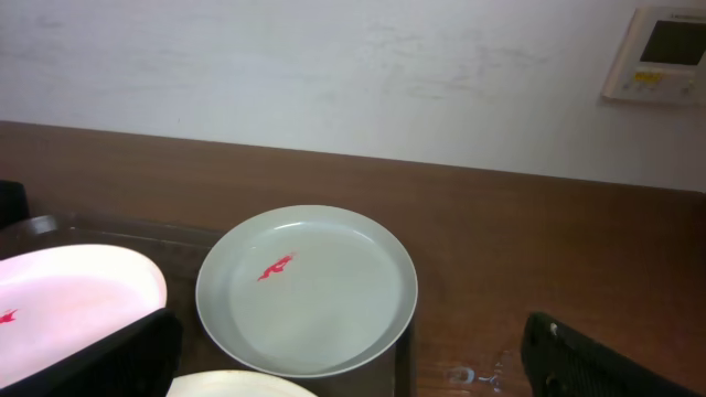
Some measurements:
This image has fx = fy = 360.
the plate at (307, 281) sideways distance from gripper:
41 millimetres left
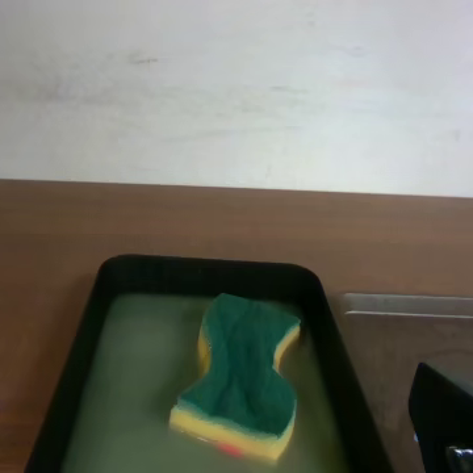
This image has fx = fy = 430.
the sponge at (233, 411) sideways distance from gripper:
18 millimetres right
